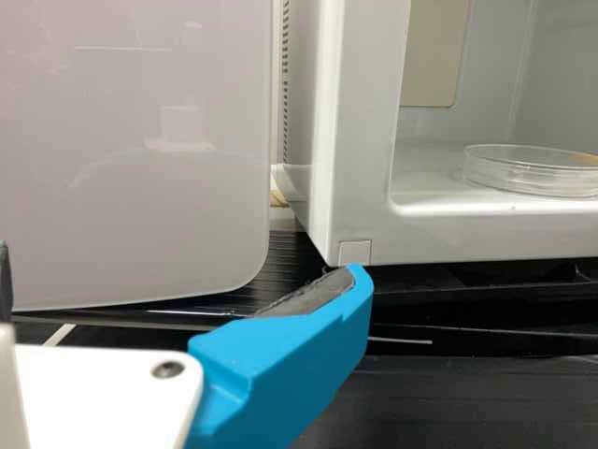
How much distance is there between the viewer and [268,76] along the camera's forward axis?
9.29 inches

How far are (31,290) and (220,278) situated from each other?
0.115m

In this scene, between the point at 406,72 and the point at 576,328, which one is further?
the point at 406,72

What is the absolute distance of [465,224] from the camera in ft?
0.809

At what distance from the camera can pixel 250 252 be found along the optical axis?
0.902ft

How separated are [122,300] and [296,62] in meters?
0.198

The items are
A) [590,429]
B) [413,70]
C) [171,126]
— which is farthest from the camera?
[413,70]

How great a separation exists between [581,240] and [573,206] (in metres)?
0.023

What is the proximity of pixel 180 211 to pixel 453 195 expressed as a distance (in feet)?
0.563

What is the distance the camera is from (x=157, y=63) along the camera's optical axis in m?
0.223

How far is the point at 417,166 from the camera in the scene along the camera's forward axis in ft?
1.207

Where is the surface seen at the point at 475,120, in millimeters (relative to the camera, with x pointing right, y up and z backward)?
(213, 125, -512)

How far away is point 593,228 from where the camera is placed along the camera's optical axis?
26.0cm

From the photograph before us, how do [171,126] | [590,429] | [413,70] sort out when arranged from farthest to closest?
[413,70], [171,126], [590,429]

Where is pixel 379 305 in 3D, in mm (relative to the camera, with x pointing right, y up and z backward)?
(48, -49, -252)

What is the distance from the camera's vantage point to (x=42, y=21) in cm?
20.9

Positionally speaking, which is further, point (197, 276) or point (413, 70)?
point (413, 70)

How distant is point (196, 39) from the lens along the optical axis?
0.727ft

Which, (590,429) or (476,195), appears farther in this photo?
(476,195)

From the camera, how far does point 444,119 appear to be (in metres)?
0.508

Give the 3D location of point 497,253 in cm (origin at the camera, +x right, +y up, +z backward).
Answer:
(12.0, -1.8, -25.6)

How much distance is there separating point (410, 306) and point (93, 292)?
0.655 ft

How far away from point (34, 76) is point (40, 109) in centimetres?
1.7
